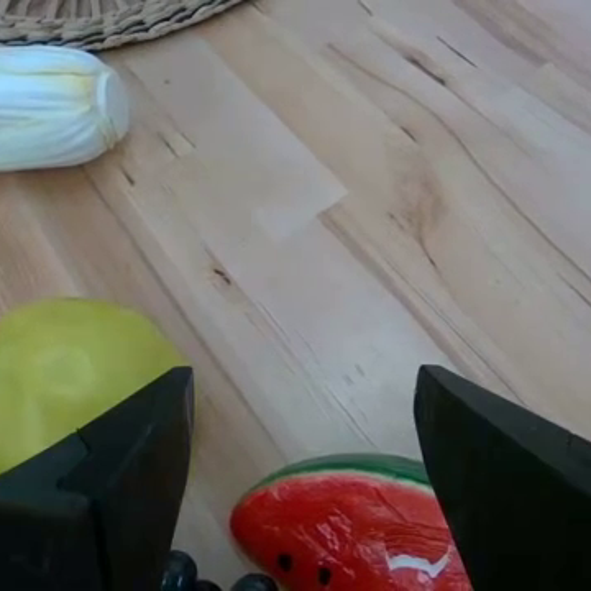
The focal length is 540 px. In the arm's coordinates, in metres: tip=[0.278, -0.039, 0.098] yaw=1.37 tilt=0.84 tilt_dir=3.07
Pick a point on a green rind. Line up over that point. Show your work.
Green rind: pixel (347, 463)
Spot straight below the gripper: (326, 457)
Offset right in the image ≈ 0.006 m
Offset up in the image ≈ -0.002 m
Image right, in the arm's axes = (cos(yaw), sin(yaw)) = (cos(1.37), sin(1.37)) = (0.199, 0.980)
Image up, in the arm's axes = (-sin(yaw), cos(yaw)) = (-0.980, 0.199)
Move = offset right * image right + offset up * image up = 0.006 * (0.199, 0.980) + (-0.002) * (-0.980, 0.199) = (0.003, 0.005) m
Target = tip + move = (0.278, -0.039) + (0.003, 0.005) = (0.281, -0.034) m
Distance to move = sqrt(0.003^2 + 0.005^2) = 0.006 m
Already lined up (within 0.02 m)? 0.006 < 0.02, so yes
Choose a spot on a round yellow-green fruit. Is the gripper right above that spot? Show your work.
Round yellow-green fruit: pixel (61, 370)
Spot straight below the gripper: (326, 457)
Offset right in the image ≈ -0.074 m
Offset up in the image ≈ 0.019 m
Image right, in the arm's axes = (cos(yaw), sin(yaw)) = (cos(1.37), sin(1.37)) = (0.199, 0.980)
Image up, in the arm's axes = (-sin(yaw), cos(yaw)) = (-0.980, 0.199)
Move = offset right * image right + offset up * image up = -0.074 * (0.199, 0.980) + 0.019 * (-0.980, 0.199) = (-0.033, -0.069) m
Target = tip + move = (0.278, -0.039) + (-0.033, -0.069) = (0.245, -0.108) m
Distance to move = sqrt((-0.033)^2 + (-0.069)^2) = 0.076 m
Lined up (within 0.02 m)? 0.076 >= 0.02, so no
